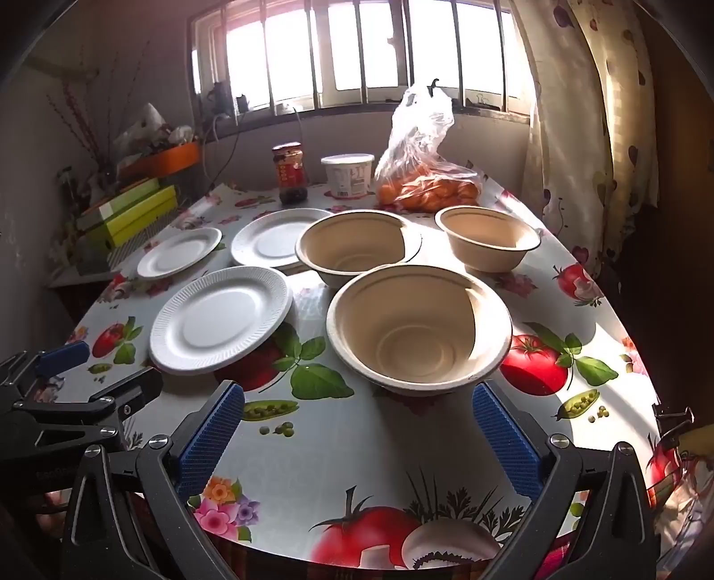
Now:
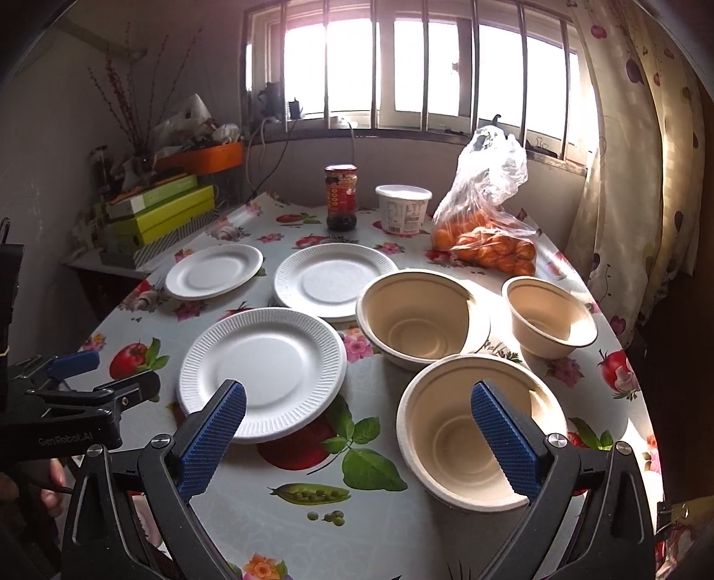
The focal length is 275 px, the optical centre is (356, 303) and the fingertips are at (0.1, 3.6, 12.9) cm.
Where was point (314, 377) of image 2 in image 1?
[265, 313]
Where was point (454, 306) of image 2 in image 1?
[391, 236]
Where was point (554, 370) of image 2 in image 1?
[503, 283]
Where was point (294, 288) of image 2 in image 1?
[249, 251]
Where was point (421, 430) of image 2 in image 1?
[360, 334]
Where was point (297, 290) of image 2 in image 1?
[252, 252]
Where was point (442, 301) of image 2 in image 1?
[379, 234]
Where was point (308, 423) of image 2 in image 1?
[257, 346]
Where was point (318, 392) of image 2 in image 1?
[267, 322]
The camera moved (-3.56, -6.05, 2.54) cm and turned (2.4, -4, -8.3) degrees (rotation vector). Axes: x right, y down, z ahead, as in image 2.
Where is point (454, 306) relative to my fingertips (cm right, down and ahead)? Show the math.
Same point in image 1: (391, 236)
Lens distortion: small
With the camera's turn undone = (391, 236) rotated by (-2.4, 4, 8.3) degrees = (419, 254)
Parallax in y = 254 - 306 = -52 px
Pixels from centre = 254 - 303 = -49 px
Depth = (focal length * move down - pixels from centre * move ahead) / parallax = (275 * (-6.05) - (-49) * 2.54) / (-52) = (-1663.75 - (-124.46)) / (-52) = -1539.29 / (-52) = 29.6 cm
Right of the camera ~ 11.1 cm
Down from the camera ~ 0.4 cm
Offset = (right, down, depth) - fingertips = (11.1, 0.4, 29.6) - (0.1, 3.6, 12.9) = (11.0, -3.2, 16.7) cm
Is that point where the fingertips would close? no
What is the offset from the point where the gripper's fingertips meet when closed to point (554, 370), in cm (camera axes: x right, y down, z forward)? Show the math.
Same point in image 1: (503, 283)
Lens distortion: too large to triangulate
Depth by eye ~ 24.6 cm
Right of the camera ~ 22.4 cm
Down from the camera ~ 7.6 cm
Offset = (right, down, depth) - fingertips = (22.4, 7.6, 24.6) - (0.1, 3.6, 12.9) = (22.3, 4.0, 11.7) cm
Is that point where the fingertips would close? no
